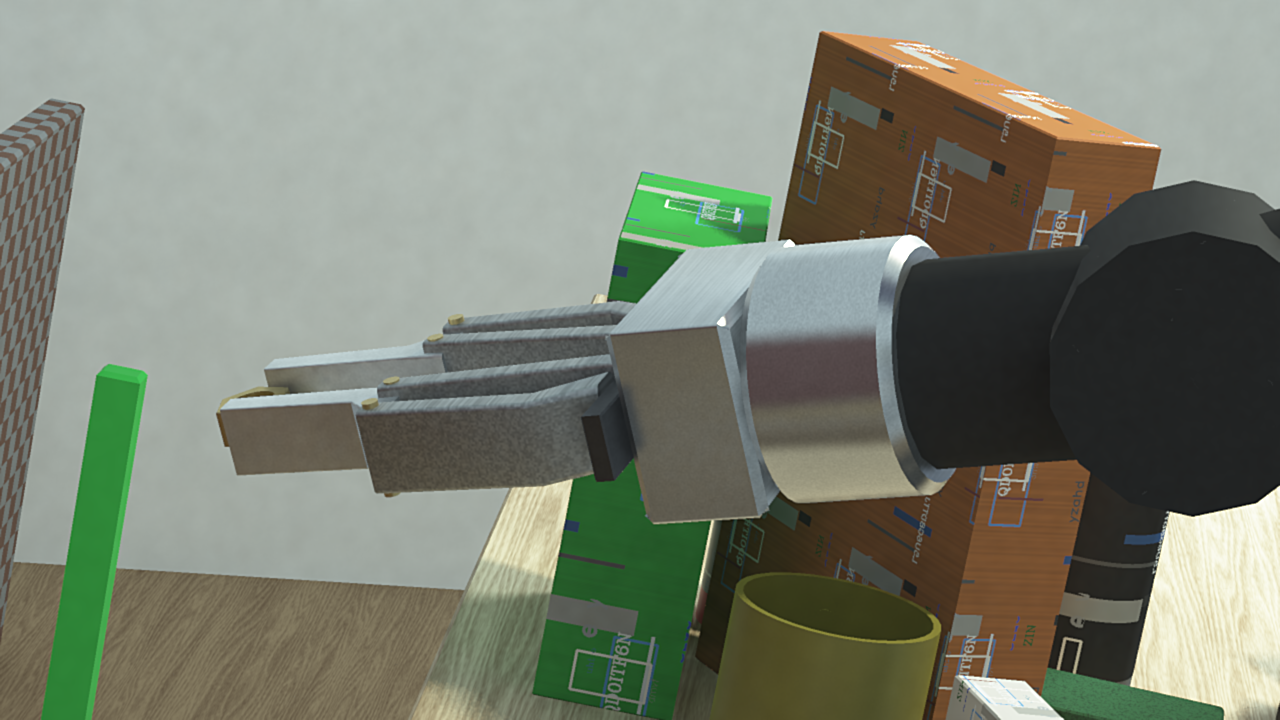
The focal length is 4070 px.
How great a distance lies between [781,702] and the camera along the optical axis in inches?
62.48

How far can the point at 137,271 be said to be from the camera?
4.782 m

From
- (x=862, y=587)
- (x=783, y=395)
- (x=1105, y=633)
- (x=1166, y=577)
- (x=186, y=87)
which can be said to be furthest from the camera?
(x=186, y=87)

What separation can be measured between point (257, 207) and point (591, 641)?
123.74 inches

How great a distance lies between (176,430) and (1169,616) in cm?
294.1

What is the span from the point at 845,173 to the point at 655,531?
0.566 feet

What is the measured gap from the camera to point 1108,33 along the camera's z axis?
517.0 cm

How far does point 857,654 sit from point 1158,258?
60.9 cm

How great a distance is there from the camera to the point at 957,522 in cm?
163.6

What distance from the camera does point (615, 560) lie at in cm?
170.7

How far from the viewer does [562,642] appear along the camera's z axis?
171.6 cm

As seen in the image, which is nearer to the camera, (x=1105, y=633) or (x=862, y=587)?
(x=862, y=587)

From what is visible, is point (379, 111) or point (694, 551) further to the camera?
point (379, 111)

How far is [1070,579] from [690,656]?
17.5cm

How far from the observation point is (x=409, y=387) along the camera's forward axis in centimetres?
109.0

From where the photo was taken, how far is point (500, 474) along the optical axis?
1070mm

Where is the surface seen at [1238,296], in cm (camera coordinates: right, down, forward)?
(14.5, -1.5, 98.6)

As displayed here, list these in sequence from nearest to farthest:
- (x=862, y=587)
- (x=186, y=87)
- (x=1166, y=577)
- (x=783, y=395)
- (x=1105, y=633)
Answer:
(x=783, y=395)
(x=862, y=587)
(x=1105, y=633)
(x=1166, y=577)
(x=186, y=87)

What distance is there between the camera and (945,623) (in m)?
1.640

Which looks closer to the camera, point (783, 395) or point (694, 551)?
point (783, 395)

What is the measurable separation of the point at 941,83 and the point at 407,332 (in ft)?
10.789

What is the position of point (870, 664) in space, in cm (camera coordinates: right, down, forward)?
(9.0, 11.8, 158.1)

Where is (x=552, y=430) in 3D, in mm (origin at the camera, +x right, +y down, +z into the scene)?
(-23, 18, 1062)
